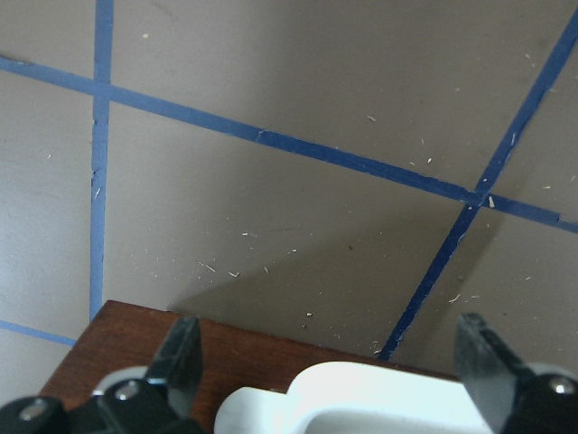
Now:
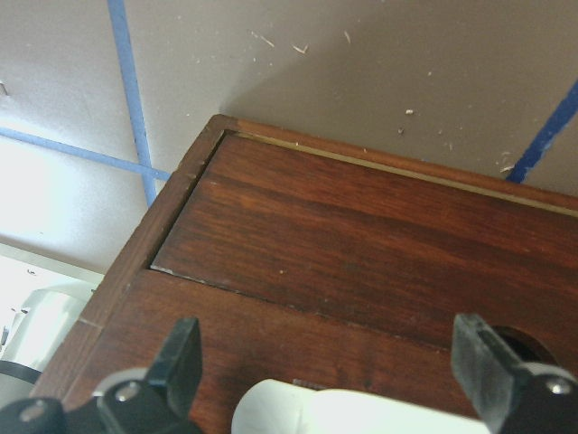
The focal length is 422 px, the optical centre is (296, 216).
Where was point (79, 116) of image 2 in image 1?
[42, 305]
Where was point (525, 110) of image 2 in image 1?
[383, 317]
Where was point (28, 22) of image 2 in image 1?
[17, 241]
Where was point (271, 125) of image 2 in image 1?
[208, 319]
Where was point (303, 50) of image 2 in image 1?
[235, 274]
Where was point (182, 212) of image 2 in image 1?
hidden
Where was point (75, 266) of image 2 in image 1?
out of view
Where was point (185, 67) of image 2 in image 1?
[144, 279]
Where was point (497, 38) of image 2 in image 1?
[360, 277]
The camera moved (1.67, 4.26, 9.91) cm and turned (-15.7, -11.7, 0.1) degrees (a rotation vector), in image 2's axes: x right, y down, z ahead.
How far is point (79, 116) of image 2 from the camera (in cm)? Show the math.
Match in image 1: (42, 305)
Lens distortion: small
Corrected for the turn = (42, 305) rotated by (15.7, 11.7, -0.1) degrees = (152, 185)
Shift in x = 152 - 79 = 73 px
Pixels from centre = 152 - 296 = -144 px
Depth = (focal length * move right - pixels from centre * move ahead) / shift = (422 * 1.67 - (-144) * 9.91) / 73 = (704.74 - (-1427.04)) / 73 = 2131.78 / 73 = 29.2 cm
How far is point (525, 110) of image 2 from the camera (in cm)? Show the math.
Match in image 1: (383, 317)
Lens distortion: small
Corrected for the turn = (383, 317) rotated by (15.7, 11.7, -0.1) degrees = (475, 202)
Shift in y = 202 - 110 = 92 px
Pixels from centre = 202 - 216 = -14 px
Depth = (focal length * move down - pixels from centre * move ahead) / shift = (422 * 4.26 - (-14) * 9.91) / 92 = (1797.72 - (-138.74)) / 92 = 1936.46 / 92 = 21.0 cm
